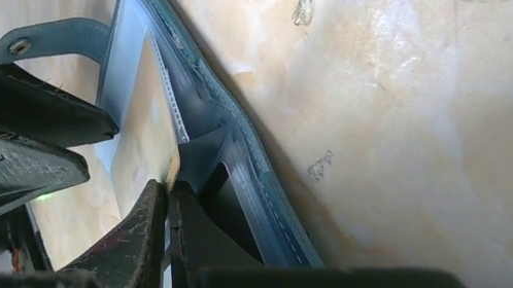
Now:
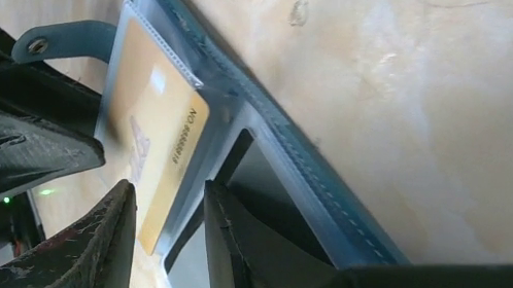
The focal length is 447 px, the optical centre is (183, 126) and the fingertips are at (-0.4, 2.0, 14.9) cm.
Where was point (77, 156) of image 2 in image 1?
[60, 173]
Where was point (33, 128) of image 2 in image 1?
[10, 146]
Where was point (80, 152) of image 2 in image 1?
[62, 169]
